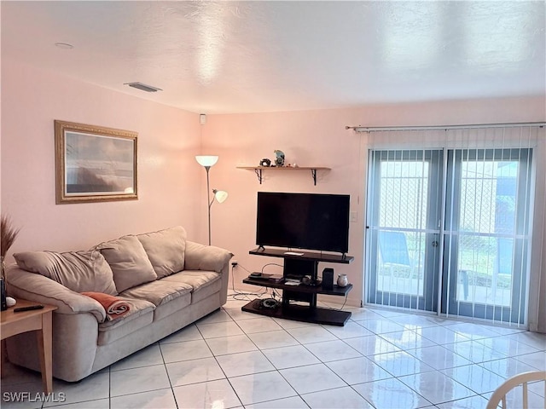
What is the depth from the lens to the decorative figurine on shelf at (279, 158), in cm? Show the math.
Edge pixels: (279, 149), (280, 166)
Actual span across the line of sight ≈ 20.7 cm
Apparent span = √((280 - 279)² + (166 - 149)²) = 17 px
Focal length ≈ 410 px
Distance from the camera = focal length × actual span / apparent span = 410 × 20.7 / 17 = 499.2 cm
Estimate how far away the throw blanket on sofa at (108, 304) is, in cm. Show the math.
Edge pixels: (85, 292), (113, 320)
Actual span across the line of sight ≈ 30.2 cm
Apparent span = √((113 - 85)² + (320 - 292)²) = 40 px
Distance from the camera = focal length × actual span / apparent span = 410 × 30.2 / 40 = 309.6 cm
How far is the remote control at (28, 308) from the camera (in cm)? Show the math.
Edge pixels: (13, 310), (43, 306)
Actual span across the line of sight ≈ 20.1 cm
Apparent span = √((43 - 13)² + (310 - 306)²) = 30 px
Distance from the camera = focal length × actual span / apparent span = 410 × 20.1 / 30 = 274.7 cm
